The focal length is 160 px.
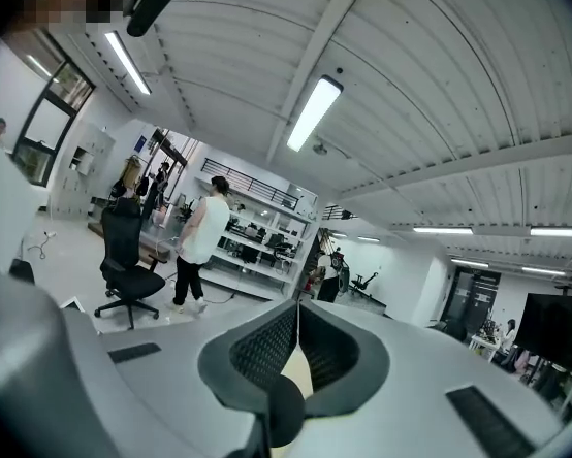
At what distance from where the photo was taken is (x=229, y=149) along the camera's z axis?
3.187 m

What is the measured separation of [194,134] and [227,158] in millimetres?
3889

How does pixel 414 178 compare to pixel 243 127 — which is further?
pixel 243 127

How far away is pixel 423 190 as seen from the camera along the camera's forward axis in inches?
80.38

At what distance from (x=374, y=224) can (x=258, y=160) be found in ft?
11.516

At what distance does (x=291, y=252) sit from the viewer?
123.61 inches

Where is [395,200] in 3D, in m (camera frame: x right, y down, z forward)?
(2.297, -0.583, 2.806)

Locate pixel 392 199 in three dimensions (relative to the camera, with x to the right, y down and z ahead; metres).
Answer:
(2.242, -0.609, 2.840)

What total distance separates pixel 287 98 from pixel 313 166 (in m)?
1.791

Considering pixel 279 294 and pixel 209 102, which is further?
pixel 279 294

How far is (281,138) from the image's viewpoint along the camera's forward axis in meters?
2.502

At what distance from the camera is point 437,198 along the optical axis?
2.021m

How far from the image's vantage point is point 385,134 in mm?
1493

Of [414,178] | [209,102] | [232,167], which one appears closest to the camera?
[414,178]

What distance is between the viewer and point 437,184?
172.5cm

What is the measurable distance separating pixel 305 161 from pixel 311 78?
180.3 centimetres

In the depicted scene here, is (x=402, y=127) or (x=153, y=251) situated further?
(x=153, y=251)

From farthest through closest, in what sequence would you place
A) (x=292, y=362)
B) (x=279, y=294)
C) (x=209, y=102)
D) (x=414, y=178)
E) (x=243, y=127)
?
(x=279, y=294)
(x=243, y=127)
(x=209, y=102)
(x=414, y=178)
(x=292, y=362)

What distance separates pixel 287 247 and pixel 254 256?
0.853 metres

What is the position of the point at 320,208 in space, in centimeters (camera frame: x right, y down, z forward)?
(81.1, -47.1, 360.6)

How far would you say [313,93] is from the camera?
103.6 centimetres

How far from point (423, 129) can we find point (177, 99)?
369.3 centimetres

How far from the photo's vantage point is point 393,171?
2.058 metres
